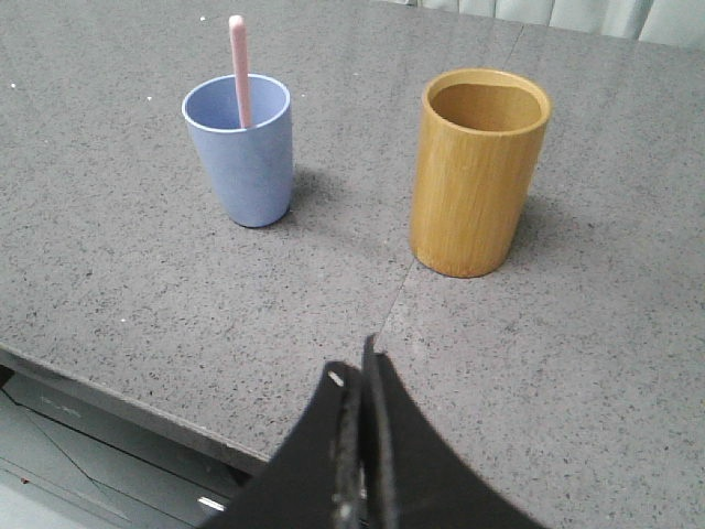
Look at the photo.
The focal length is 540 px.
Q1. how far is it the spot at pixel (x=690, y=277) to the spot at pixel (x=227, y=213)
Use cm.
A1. 36.8 cm.

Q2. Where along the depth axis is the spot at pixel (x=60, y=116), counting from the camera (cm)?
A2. 58.3 cm.

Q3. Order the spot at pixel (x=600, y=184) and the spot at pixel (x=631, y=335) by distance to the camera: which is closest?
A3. The spot at pixel (x=631, y=335).

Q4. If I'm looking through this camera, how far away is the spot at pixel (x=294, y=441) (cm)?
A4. 8.2 cm.

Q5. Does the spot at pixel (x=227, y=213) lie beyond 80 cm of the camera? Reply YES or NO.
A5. NO.

